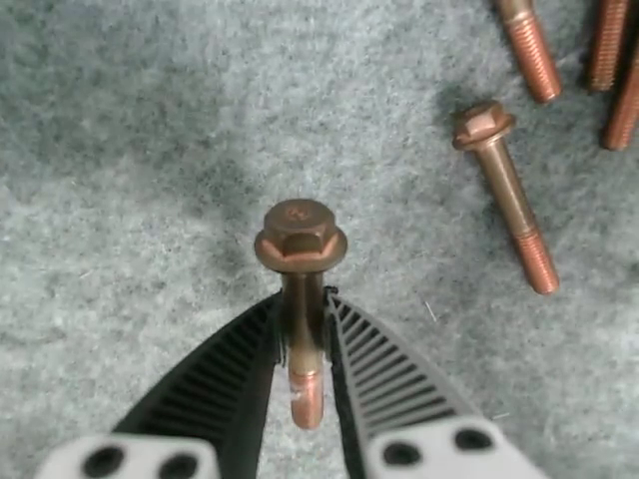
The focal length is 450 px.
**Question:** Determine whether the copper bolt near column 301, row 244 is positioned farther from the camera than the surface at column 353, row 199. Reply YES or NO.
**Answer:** NO

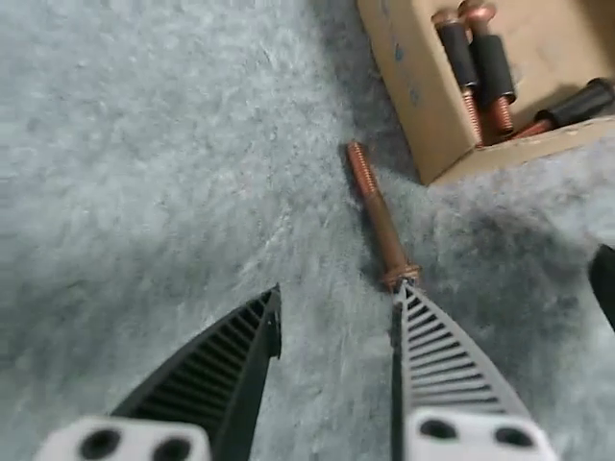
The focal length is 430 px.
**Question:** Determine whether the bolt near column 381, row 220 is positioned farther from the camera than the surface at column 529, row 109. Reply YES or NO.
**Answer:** NO

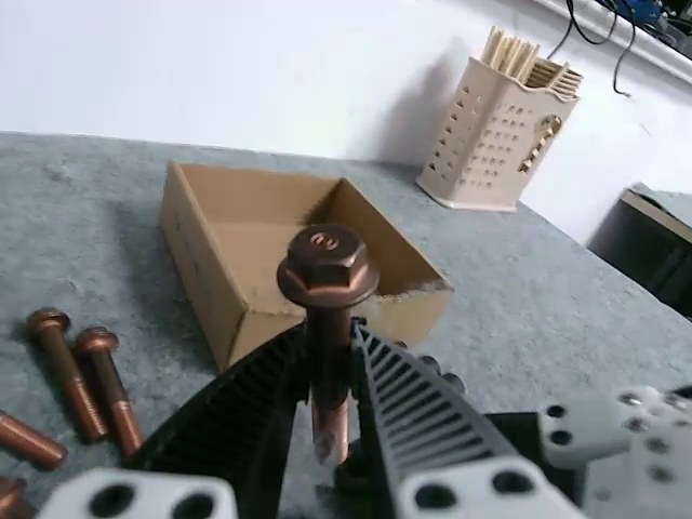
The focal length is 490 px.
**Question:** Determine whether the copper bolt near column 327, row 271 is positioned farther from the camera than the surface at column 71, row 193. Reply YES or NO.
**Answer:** NO

